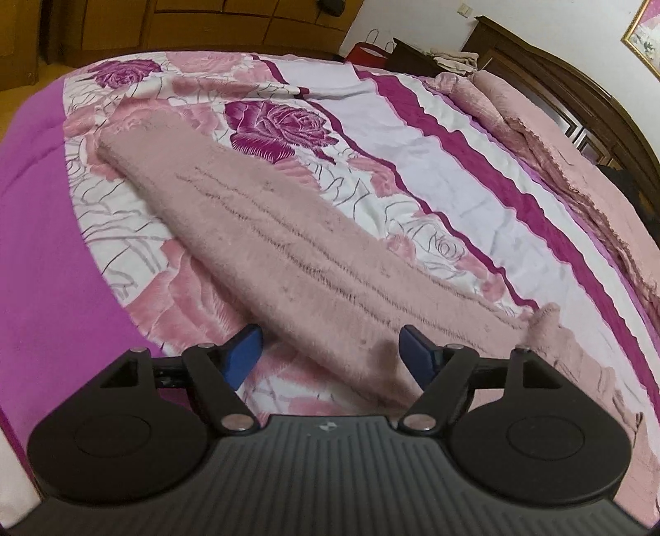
Question: Quick check: how far is the surface at (332, 382) from the surface at (393, 170)?
Answer: Just about 24.3 centimeters.

Question: How far back from the lens is the surface at (546, 110)?
Answer: 138.0 centimeters or so.

Question: In this picture, how far from the camera is the surface at (332, 382)?
Answer: Estimated at 14.9 centimeters.

Question: Note to self: check how much farther the surface at (432, 124) is from the camera than the surface at (338, 320).
Answer: by 37.4 centimeters

Question: Estimate the distance between the camera and the surface at (393, 170).
Answer: 32.1 centimeters from the camera.

